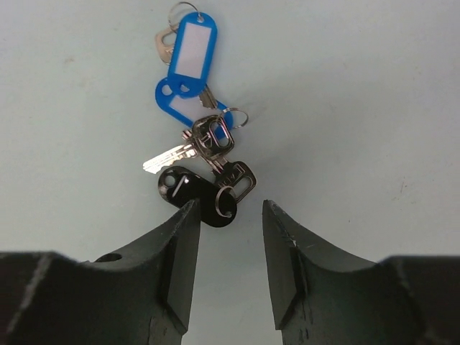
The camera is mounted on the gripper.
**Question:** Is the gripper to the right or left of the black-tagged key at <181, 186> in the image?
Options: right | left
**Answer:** right

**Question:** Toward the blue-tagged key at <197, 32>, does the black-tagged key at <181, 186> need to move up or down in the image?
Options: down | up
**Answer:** up

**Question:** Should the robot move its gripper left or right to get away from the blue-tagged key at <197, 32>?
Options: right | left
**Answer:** right

